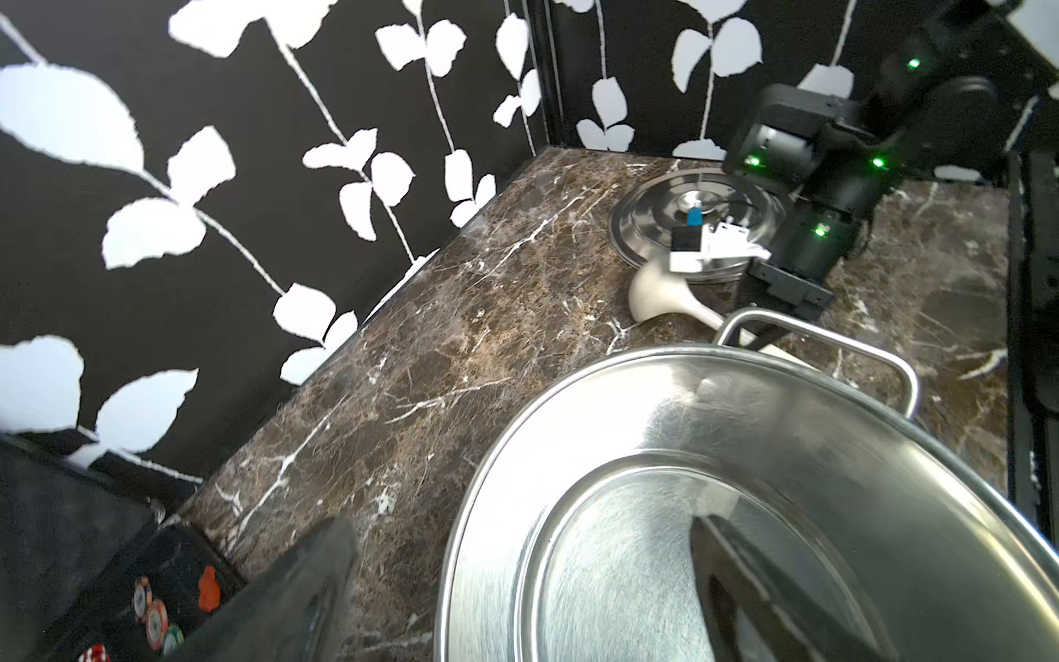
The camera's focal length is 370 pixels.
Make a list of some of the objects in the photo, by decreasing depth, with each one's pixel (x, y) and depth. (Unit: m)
1. white ladle: [654, 291], 0.436 m
2. poker chip: [142, 599], 0.372 m
3. orange plastic piece: [209, 595], 0.361 m
4. poker chip: [156, 625], 0.353 m
5. stainless steel pot: [569, 540], 0.330 m

